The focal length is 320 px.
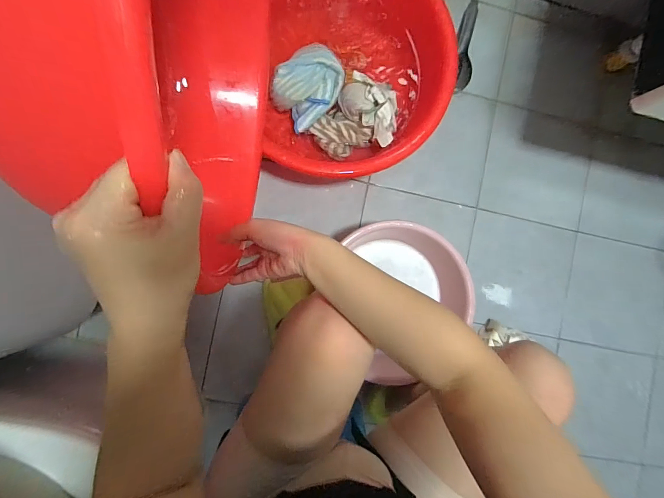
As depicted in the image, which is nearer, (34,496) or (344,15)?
(34,496)

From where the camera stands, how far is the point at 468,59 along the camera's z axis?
2.751 ft

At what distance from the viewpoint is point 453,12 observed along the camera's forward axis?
908 mm

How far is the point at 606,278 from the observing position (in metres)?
0.915

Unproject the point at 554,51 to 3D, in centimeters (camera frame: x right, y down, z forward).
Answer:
(57.0, -50.7, 82.9)

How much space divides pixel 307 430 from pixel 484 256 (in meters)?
0.685

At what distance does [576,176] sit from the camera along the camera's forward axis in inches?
35.81

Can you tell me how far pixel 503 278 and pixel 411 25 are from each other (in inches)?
26.49

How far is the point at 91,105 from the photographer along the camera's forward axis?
0.238 metres

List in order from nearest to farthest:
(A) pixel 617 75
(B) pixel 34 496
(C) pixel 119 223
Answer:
(C) pixel 119 223 → (B) pixel 34 496 → (A) pixel 617 75

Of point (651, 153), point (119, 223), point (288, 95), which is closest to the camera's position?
point (119, 223)

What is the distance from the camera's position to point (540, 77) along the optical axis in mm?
854

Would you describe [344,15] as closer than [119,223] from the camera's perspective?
No

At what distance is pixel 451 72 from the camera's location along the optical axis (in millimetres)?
691

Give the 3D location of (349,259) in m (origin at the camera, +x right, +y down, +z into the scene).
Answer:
(0.019, 0.011, 0.352)

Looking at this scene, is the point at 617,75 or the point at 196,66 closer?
the point at 196,66

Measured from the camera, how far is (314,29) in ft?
2.582

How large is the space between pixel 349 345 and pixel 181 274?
0.787 ft

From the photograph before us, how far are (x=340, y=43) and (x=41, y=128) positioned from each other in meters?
0.751

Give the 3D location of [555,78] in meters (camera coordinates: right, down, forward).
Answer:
(0.581, -0.443, 0.840)

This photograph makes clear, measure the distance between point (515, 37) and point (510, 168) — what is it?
34.5 cm

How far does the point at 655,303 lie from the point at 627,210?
0.940ft

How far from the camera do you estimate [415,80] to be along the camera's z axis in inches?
30.28
